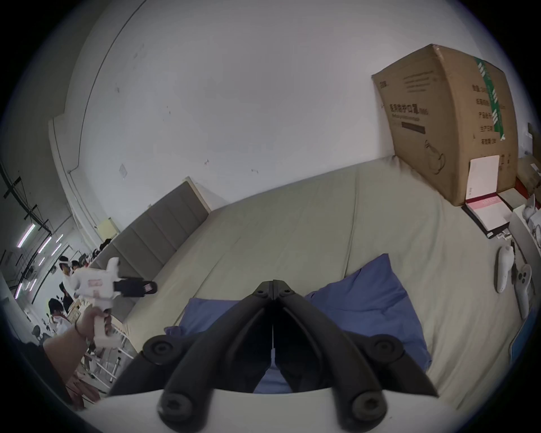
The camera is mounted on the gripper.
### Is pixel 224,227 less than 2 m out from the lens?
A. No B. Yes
B

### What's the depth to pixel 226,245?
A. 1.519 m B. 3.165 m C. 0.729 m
C

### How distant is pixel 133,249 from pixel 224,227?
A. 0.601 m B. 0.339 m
A

